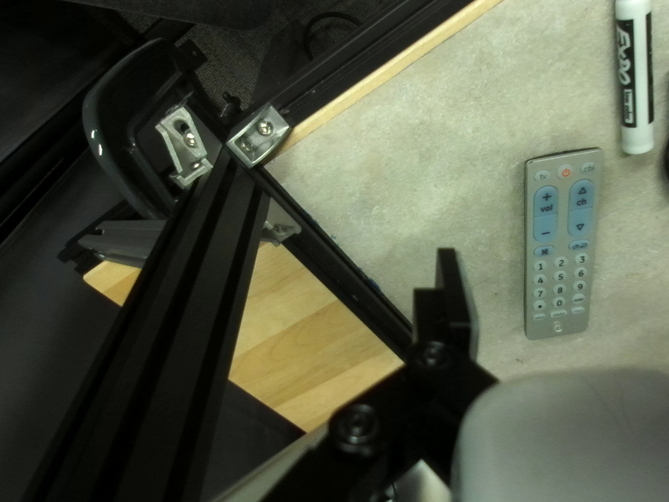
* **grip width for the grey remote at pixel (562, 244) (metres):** 0.05
